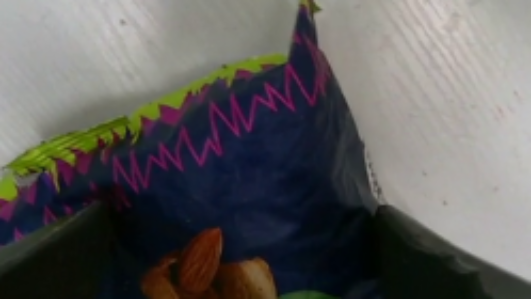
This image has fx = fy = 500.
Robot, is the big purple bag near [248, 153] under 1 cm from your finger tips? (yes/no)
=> no
